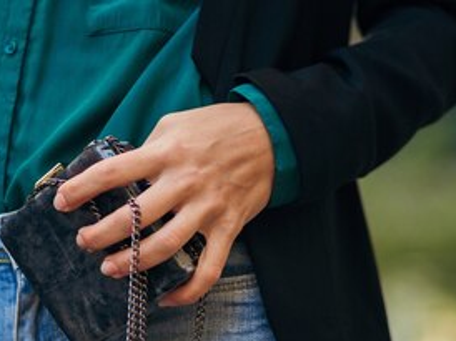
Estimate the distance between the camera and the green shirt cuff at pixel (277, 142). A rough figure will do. ~1.2 m
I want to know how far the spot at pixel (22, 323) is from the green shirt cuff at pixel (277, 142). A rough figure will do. ~0.2 m
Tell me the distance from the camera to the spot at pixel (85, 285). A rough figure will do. ~1.3 m
